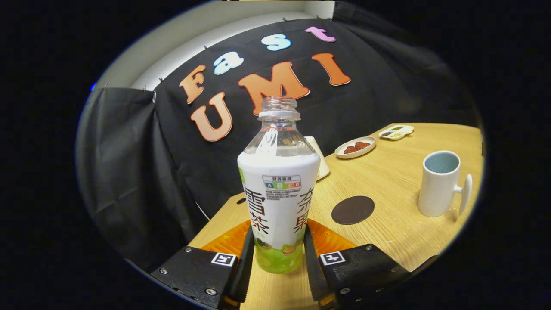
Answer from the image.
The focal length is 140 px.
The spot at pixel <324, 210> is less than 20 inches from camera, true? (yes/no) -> yes
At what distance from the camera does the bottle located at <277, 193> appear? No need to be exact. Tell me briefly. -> Around 3 inches.
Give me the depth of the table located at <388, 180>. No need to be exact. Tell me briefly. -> Its depth is about 11 inches.
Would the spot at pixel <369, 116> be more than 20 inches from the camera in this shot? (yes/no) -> yes
